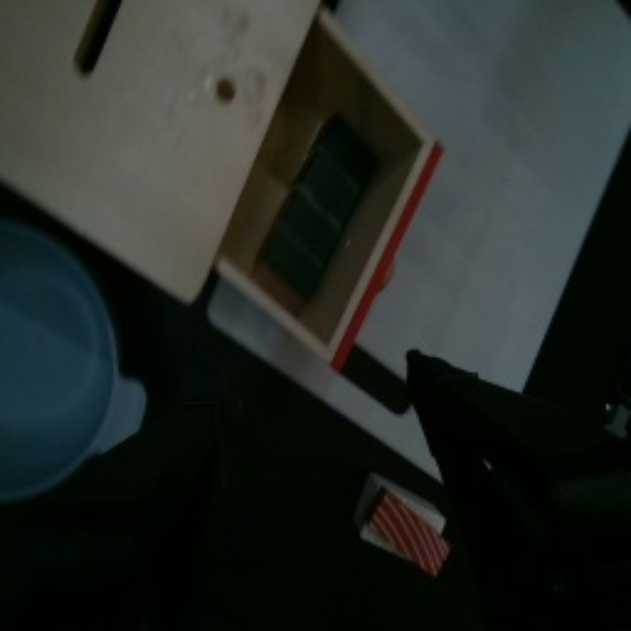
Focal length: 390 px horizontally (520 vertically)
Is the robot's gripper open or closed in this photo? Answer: The gripper appears to be open.
Report the depth value at the red-fronted drawer at (333, 210). Answer in a sentence. Answer: Along the camera's viewing axis, the red-fronted drawer at (333, 210) is 22.3 cm out.
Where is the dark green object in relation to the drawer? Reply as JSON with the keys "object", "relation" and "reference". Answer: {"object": "dark green object", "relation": "in", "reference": "drawer"}
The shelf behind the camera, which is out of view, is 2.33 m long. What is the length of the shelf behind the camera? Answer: 2.33 m
Camera-to-point (459, 23) range? Tell me briefly. Answer: Along the camera's viewing axis, point (459, 23) is 27.5 cm out.
Quick one: depth of point (412, 70)? Tell me briefly. Answer: Point (412, 70) appears at a camera distance of 27.3 cm.
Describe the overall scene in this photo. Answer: A dimly lit view from above shows a pale wooden box with its compartment pulled out over a light-coloured surface, along with a blue container on the left. A small block with red and white stripes rests on a pale piece near the bottom. Dark gripper parts show at the edge of the view.
what depth is point (213, 40) at
Tell me briefly. Answer: The range from the camera to point (213, 40) is 15.1 cm.
